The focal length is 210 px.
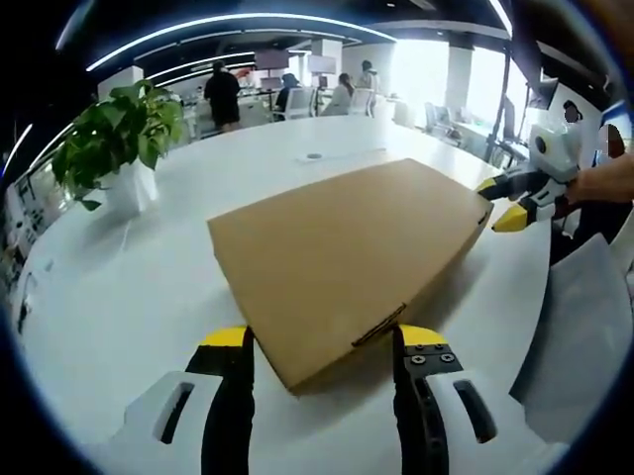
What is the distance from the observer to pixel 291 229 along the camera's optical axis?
0.495 ft

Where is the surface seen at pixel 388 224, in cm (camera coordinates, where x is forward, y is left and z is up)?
(16.1, -5.1, 0.9)

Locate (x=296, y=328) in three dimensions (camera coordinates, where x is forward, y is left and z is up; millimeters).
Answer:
(96, 14, -46)

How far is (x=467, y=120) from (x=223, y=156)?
407.4 cm

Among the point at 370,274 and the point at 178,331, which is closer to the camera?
the point at 370,274

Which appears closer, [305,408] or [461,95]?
[305,408]

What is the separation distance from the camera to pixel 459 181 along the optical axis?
46.5cm

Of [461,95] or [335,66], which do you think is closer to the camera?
[335,66]

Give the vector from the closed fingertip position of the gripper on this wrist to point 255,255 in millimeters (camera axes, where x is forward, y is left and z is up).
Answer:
(6, 43, 38)

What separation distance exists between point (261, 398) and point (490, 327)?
0.261m

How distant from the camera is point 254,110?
7.903 feet

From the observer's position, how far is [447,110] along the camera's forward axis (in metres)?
2.607

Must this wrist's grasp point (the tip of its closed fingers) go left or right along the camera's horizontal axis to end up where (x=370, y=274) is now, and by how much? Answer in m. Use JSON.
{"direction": "right", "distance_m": 0.030}

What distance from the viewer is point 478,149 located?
5.609 ft

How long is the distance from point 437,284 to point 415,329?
5.5 cm

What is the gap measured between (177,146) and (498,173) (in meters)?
3.229

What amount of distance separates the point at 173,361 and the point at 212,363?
151mm

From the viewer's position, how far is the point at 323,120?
96.2cm

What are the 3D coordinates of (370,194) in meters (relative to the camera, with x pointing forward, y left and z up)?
(0.192, -0.044, 0.039)

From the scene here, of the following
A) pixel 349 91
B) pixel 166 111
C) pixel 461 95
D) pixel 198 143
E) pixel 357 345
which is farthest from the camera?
pixel 461 95

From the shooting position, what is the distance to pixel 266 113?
2.528 meters

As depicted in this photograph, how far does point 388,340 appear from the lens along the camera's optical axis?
17.4 centimetres

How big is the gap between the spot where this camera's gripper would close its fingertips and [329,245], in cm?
4.7

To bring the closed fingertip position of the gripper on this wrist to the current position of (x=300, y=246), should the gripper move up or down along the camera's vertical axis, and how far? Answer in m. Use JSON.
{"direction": "up", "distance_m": 0.043}

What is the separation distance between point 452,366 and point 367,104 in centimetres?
355.9

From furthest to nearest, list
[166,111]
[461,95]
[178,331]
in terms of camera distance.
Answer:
1. [461,95]
2. [166,111]
3. [178,331]

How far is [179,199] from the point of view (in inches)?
14.89
